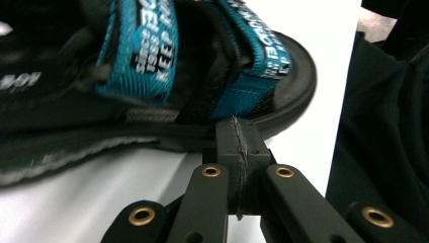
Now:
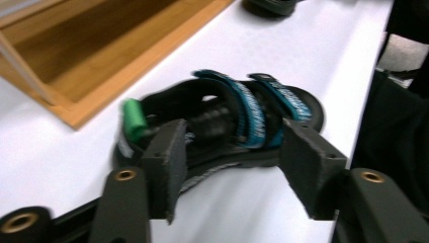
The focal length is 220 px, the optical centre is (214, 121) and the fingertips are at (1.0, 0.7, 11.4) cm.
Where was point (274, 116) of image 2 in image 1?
[222, 61]
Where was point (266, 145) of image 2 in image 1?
[208, 114]
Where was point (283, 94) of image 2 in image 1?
[247, 19]
